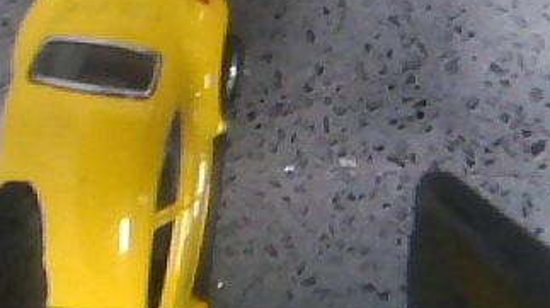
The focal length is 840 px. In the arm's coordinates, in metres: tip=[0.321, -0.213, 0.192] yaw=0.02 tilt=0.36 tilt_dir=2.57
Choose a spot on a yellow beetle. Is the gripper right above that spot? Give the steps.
Yellow beetle: pixel (128, 55)
Spot straight below the gripper: (308, 140)
Offset right in the picture ≈ -0.029 m
Offset up in the picture ≈ 0.023 m
Picture right, in the arm's axes = (cos(yaw), sin(yaw)) = (cos(0.02), sin(0.02)) = (1.000, 0.020)
Picture up, in the arm's axes = (-sin(yaw), cos(yaw)) = (-0.020, 1.000)
Move = offset right × picture right + offset up × picture up = -0.029 × (1.000, 0.020) + 0.023 × (-0.020, 1.000) = (-0.029, 0.022) m
Target = tip + move = (0.321, -0.213) + (-0.029, 0.022) = (0.292, -0.191) m
Length of the move = √((-0.029)² + 0.022²) = 0.036 m
Lined up (within 0.02 m)? 0.036 ≥ 0.02, so no
